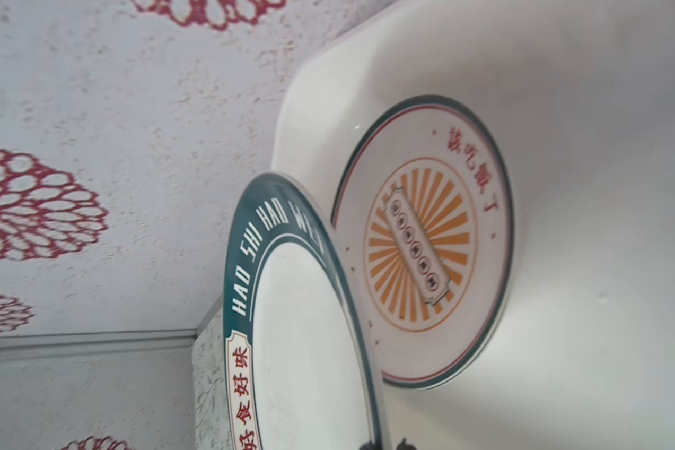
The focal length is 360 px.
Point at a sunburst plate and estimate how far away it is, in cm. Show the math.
Position in the image: (428, 246)
Opposite edges: (394, 107), (465, 366)
Apparent size = sqrt((465 - 394)^2 + (366 - 107)^2) = 269 px
Physical size ≈ 17.5 cm
Distance = focal length * physical size / apparent size = 360 * 17.5 / 269 = 23.4 cm
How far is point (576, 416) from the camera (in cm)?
17.4
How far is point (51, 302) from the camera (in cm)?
55.4
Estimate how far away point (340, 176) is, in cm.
31.8
